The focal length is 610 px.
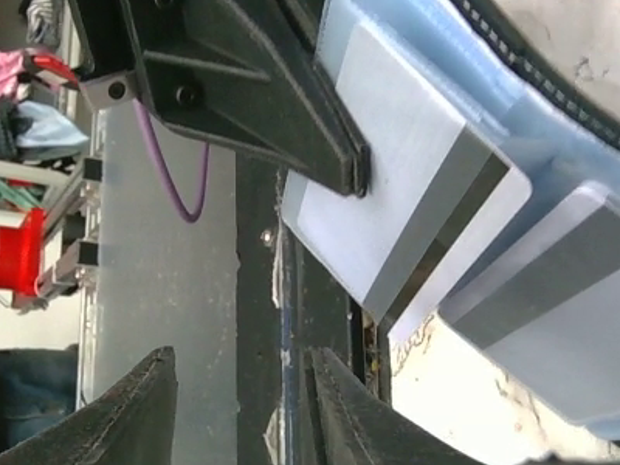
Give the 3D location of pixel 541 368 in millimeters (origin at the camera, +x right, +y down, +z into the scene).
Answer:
(65, 38, 172)

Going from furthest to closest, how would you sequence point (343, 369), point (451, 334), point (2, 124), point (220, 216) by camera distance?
point (2, 124) > point (220, 216) > point (451, 334) > point (343, 369)

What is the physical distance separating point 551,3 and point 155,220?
44.0cm

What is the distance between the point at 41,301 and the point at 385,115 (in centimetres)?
99.2

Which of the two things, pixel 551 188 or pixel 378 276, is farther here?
pixel 378 276

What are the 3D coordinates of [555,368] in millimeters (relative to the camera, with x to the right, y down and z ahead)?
(67, 37, 168)

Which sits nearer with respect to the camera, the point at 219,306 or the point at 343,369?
the point at 343,369

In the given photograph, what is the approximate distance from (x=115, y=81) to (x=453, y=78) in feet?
0.370

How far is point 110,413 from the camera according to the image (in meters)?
0.096

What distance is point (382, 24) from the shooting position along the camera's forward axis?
138mm

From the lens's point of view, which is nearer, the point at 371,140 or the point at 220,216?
the point at 371,140

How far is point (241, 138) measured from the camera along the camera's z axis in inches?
7.16

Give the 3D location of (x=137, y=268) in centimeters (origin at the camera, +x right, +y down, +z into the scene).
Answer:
(-18.4, 3.9, 63.5)

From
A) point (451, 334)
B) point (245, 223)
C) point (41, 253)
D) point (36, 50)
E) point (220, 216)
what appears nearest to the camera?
point (451, 334)

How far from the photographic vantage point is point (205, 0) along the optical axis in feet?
0.564

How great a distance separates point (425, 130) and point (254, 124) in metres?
0.060

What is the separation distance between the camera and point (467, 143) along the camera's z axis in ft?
0.418

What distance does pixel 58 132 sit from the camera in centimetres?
197.1

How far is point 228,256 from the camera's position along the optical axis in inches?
17.95

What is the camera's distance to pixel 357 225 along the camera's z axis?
0.175 metres

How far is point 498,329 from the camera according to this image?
174 millimetres

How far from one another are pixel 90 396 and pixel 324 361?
2.199 feet
